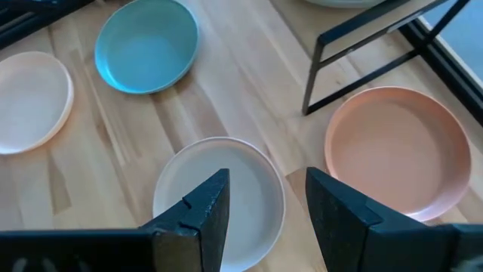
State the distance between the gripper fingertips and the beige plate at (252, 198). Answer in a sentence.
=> Measured from the fingertips, the beige plate at (252, 198) is 25.5 cm away.
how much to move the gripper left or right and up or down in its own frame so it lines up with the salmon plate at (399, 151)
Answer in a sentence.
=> The alignment correction needed for the salmon plate at (399, 151) in gripper coordinates is 20.9 cm right and 8.7 cm down.
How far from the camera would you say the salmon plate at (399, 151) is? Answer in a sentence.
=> The salmon plate at (399, 151) is at a depth of 34.7 cm.
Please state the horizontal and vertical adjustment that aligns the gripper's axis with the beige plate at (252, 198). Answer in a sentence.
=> To line the gripper up with the beige plate at (252, 198) in its own frame, it should move 0.2 cm left and 15.3 cm down.
